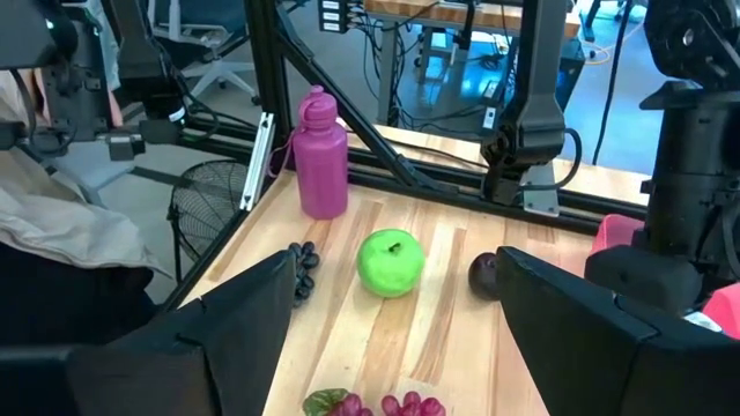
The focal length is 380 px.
Operator: To pick up the green apple, how wide is it across? I need it in mm. Leave out the unit.
Robot: 77
Operator: Which is at less depth: the green apple or the green leaf?
Robot: green leaf
